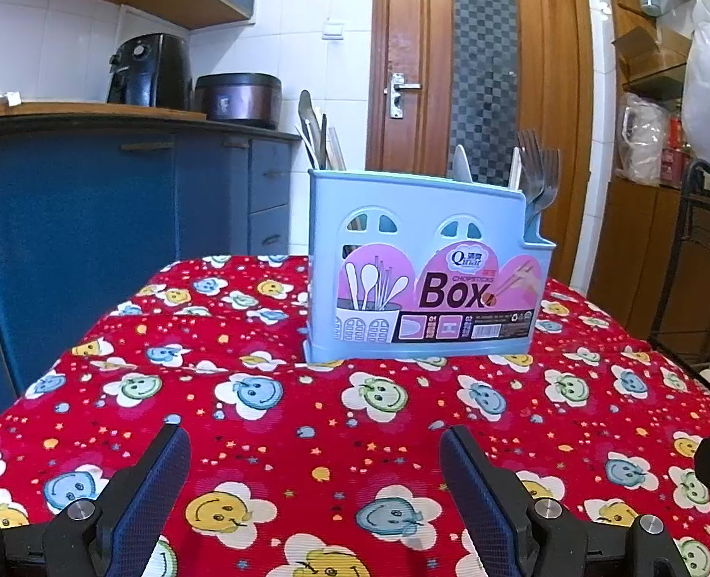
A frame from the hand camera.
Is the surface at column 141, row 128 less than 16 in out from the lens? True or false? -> false
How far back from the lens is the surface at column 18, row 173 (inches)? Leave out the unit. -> 14.2
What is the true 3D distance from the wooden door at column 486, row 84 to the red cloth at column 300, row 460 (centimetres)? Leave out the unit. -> 147.5
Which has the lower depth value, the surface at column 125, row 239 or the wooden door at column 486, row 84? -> surface at column 125, row 239
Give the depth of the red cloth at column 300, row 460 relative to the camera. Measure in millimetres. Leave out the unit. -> 181
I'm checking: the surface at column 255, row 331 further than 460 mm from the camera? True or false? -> false
